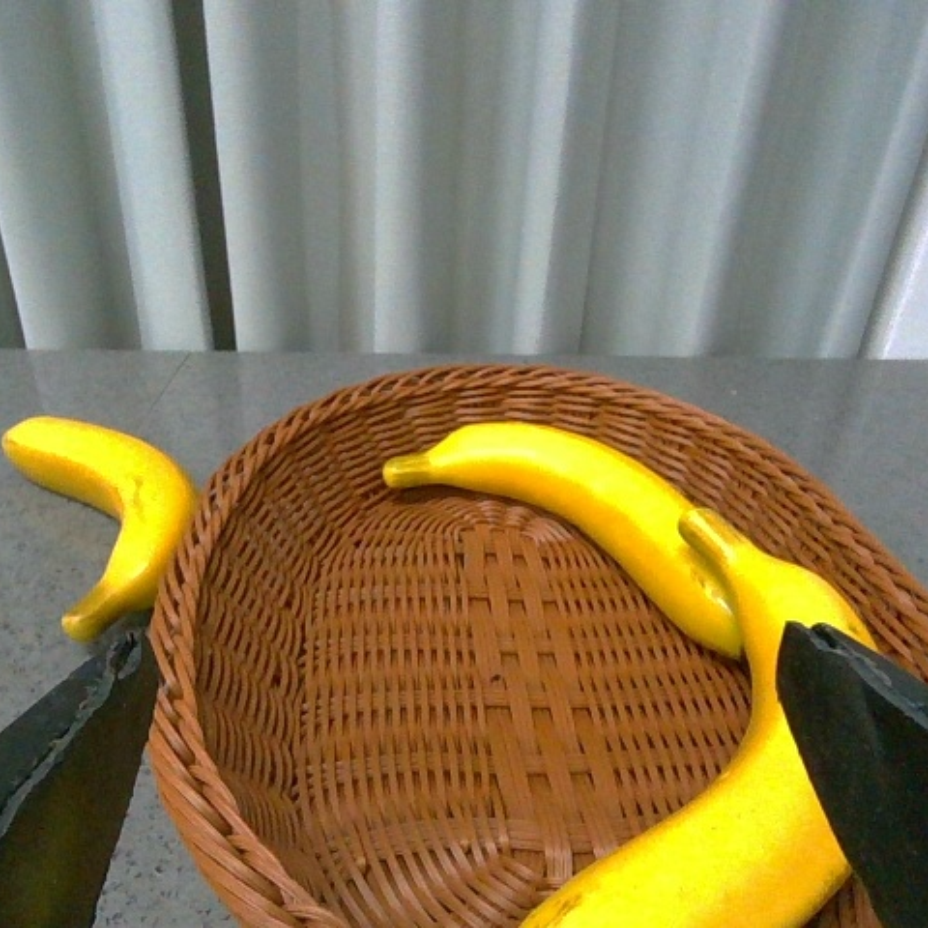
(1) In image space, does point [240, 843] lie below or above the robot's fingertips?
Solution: below
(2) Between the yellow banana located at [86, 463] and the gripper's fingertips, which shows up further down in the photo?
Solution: the gripper's fingertips
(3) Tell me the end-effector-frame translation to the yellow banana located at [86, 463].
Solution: left: 6.3 inches / down: 4.8 inches / forward: 10.4 inches
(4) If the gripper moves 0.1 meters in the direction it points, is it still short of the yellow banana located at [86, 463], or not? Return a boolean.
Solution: true
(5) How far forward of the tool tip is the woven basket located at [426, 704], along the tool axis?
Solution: 4.9 inches
